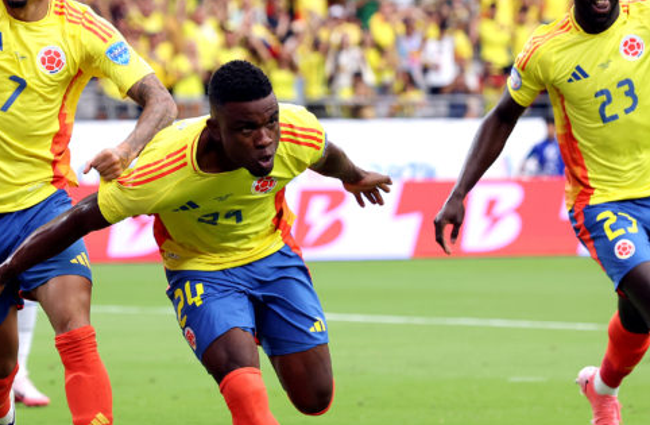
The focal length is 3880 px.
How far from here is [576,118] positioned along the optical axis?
1914 centimetres

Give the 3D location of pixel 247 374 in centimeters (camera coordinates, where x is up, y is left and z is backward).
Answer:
(-62, 30, -1486)

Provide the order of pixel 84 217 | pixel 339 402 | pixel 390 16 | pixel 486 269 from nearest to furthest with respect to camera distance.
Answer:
pixel 84 217 < pixel 339 402 < pixel 486 269 < pixel 390 16

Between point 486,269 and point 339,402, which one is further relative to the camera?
point 486,269

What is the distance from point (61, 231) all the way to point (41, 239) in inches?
4.7

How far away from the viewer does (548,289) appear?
145ft

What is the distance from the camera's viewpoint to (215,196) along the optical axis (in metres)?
15.2

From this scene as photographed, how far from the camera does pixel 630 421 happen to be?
78.5 ft

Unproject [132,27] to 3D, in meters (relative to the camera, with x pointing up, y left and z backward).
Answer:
(2.62, 2.73, -54.93)

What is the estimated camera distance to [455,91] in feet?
191

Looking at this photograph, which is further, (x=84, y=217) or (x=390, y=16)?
(x=390, y=16)

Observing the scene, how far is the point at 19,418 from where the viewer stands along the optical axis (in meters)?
24.8

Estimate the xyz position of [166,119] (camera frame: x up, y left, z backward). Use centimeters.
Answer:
(39, 66, -1616)

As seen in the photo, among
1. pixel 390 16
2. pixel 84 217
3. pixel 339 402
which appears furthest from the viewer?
pixel 390 16

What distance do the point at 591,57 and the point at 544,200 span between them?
35621 millimetres

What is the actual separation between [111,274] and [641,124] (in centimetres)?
3074

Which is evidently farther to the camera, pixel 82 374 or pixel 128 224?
pixel 128 224

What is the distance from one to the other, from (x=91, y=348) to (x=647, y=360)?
1567 cm

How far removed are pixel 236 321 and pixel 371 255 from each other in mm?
38524

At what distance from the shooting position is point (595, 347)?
32.5 m

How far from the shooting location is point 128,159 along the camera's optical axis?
48.7 ft

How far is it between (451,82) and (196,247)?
42.6 metres

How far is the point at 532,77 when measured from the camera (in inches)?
753
